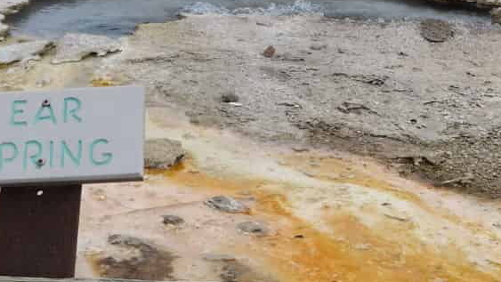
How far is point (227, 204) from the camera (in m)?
3.35
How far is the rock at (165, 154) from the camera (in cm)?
373.6
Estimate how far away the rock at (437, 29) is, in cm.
576.6
